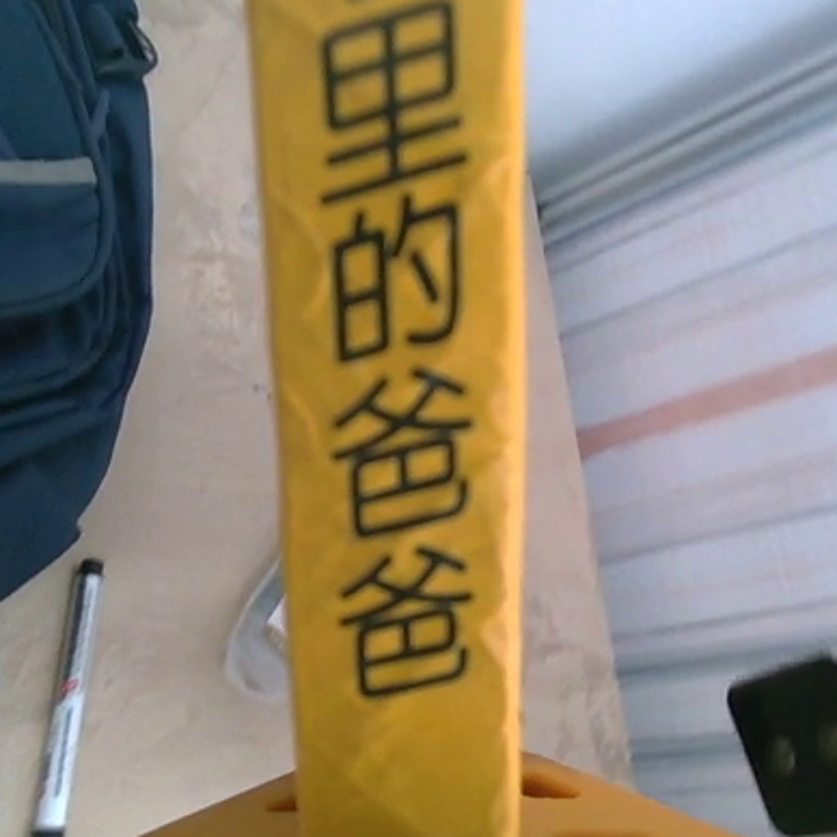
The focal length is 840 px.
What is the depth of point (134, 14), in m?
0.379
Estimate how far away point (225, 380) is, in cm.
43.2
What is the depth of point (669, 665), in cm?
74.5
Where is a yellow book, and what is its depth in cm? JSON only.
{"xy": [398, 404], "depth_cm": 4.8}
